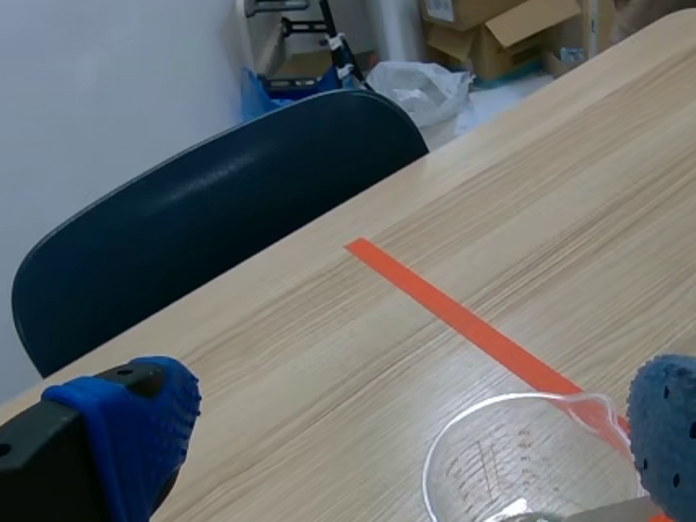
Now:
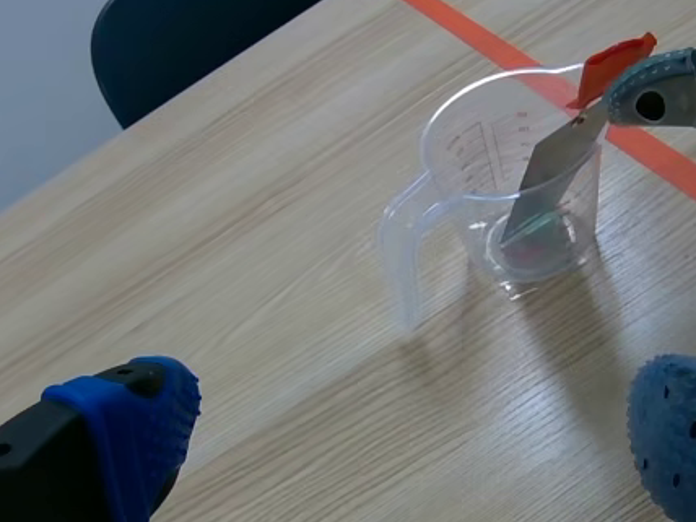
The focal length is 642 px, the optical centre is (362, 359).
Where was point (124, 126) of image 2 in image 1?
[44, 374]
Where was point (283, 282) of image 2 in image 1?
out of view
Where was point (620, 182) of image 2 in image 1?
hidden
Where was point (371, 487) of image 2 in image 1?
out of view
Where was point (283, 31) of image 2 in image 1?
[227, 279]
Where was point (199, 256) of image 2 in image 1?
out of view
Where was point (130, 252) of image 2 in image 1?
out of view
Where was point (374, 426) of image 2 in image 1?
out of view
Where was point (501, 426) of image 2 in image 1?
out of view
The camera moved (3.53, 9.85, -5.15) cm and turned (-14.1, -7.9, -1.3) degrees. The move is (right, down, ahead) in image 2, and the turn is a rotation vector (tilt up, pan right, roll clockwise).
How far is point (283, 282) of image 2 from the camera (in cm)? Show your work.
Same point in image 1: out of view, so can't triangulate
Estimated depth ≈ 43.9 cm
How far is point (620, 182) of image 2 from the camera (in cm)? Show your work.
Same point in image 1: hidden, so can't triangulate
Estimated depth ≈ 38.5 cm
